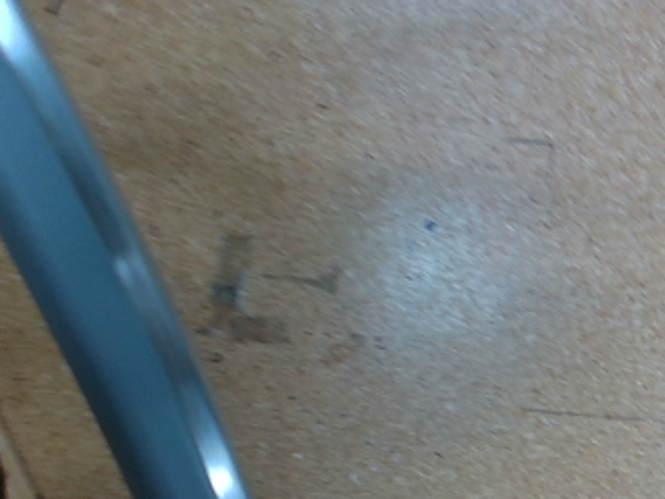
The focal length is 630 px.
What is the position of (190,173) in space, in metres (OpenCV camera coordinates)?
(-0.056, -0.027, 0.232)

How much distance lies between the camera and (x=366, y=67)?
22.0 centimetres

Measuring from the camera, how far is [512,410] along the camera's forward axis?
0.830 feet

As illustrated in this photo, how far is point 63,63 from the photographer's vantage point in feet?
0.73

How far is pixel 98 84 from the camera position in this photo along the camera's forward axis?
0.738 feet

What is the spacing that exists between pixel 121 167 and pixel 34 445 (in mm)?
126

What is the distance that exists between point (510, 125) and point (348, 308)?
0.294 ft

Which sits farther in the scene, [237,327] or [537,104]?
[237,327]

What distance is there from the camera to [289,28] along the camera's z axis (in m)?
0.22

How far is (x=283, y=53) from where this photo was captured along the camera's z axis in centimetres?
21.9

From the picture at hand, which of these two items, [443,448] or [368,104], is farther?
[443,448]

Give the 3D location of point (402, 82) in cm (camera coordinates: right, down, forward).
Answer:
(2.0, -5.8, 22.0)

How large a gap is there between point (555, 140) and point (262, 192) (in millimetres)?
106

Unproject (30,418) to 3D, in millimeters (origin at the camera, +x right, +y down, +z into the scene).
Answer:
(-129, 70, 263)

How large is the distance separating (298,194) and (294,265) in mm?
27

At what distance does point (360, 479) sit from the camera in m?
0.27

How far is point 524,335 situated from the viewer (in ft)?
0.80

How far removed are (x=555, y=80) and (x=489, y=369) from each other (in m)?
0.11

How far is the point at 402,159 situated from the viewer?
22.7 centimetres

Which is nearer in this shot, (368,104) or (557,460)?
(368,104)

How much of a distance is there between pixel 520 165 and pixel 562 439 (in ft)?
0.37
